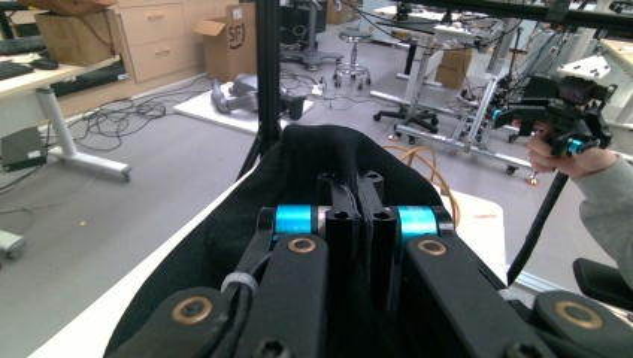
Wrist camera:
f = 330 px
Query: camera to the spot at [81, 188] longer than camera to the spot at [551, 142]?
Result: Yep
Query: Depth of the spot at [94, 333] from the viewer? [m]
Result: 0.45 m
Query: Q: distance between the spot at [551, 142] and the spot at [81, 188]? [m]
Result: 1.97 m
Query: What's the depth of the spot at [175, 184] in this frame? [m]
Result: 1.75 m
